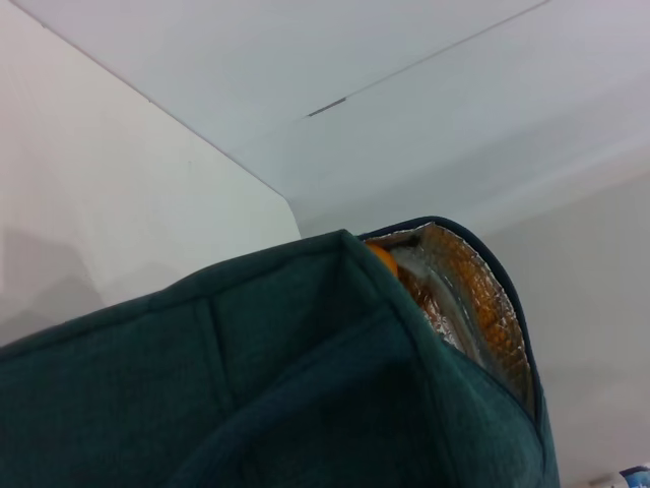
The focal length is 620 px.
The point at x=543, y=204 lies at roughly 134.8 centimetres from the camera.
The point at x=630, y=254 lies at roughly 137.8 centimetres from the camera.
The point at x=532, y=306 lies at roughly 142.4 centimetres from the camera.
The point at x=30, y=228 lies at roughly 31.8 centimetres from the camera.
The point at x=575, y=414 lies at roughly 140.9 centimetres from the camera.
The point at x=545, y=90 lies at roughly 75.8 centimetres from the camera.
